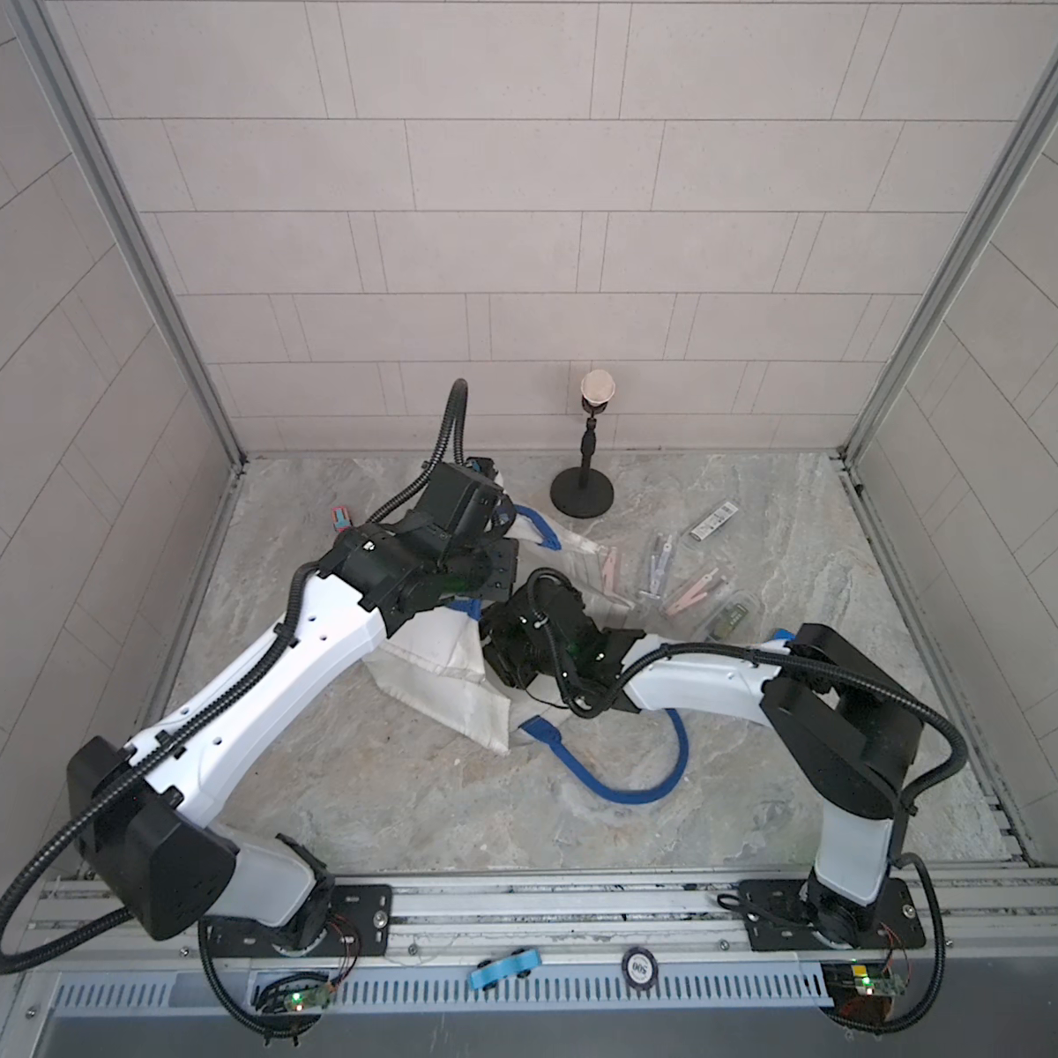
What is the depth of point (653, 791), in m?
0.83
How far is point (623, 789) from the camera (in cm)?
83.5
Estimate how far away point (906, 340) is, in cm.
106.1
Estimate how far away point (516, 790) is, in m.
0.84
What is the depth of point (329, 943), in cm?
72.1
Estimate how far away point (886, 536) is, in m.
1.16
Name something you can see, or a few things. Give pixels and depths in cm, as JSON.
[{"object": "pink compass in clear case", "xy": [689, 597], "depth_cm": 101.6}, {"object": "green compass in clear case", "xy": [730, 621], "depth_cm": 98.1}, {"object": "black stand with pink ball", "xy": [584, 490], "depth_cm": 115.2}, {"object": "round black badge", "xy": [639, 964], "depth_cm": 71.2}, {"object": "blue tape piece", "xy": [527, 958], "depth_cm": 69.8}]
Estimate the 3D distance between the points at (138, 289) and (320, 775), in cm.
74.4
